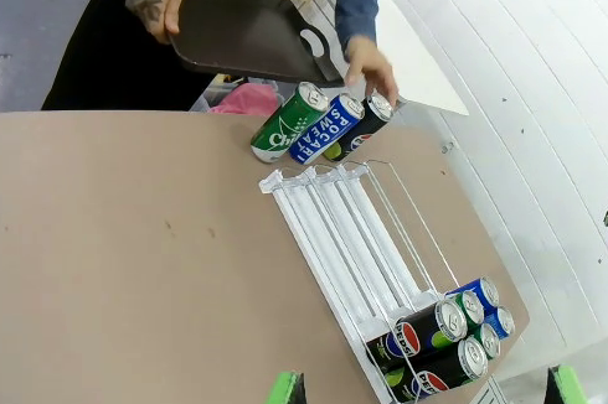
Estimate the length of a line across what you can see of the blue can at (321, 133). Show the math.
Actual span ≈ 13.6 cm
Endpoints: (295, 160), (355, 100)
Span in the image = sqrt((355 - 295)^2 + (160 - 100)^2) = 85 px
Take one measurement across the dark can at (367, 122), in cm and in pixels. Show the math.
Actual span ≈ 13.4 cm
Endpoints: (338, 160), (385, 99)
Span in the image = sqrt((385 - 338)^2 + (160 - 99)^2) = 77 px
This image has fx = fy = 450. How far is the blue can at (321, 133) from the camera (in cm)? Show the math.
Distance from the camera = focal length * actual span / span in the image = 450 * 13.6 / 85 = 72.0 cm
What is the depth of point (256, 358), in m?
0.492
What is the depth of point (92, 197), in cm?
42.7
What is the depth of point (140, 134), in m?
0.510
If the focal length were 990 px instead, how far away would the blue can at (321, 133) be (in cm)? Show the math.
Distance from the camera = focal length * actual span / span in the image = 990 * 13.6 / 85 = 158.4 cm
